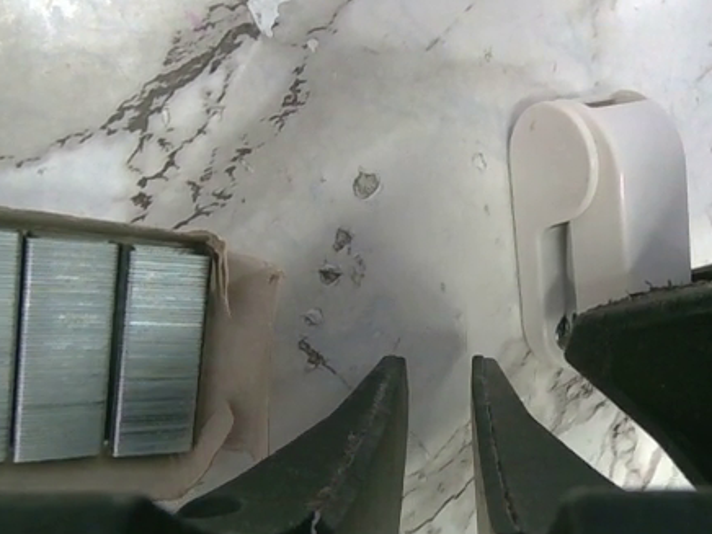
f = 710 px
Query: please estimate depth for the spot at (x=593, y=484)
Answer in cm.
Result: 7.9
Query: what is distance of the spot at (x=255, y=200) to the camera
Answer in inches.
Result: 5.3
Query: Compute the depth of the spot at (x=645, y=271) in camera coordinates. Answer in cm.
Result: 13.7
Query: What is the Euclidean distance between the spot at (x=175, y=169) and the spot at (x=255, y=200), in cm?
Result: 1.5
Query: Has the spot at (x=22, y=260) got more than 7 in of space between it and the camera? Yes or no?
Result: no
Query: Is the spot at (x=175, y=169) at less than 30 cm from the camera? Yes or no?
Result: yes
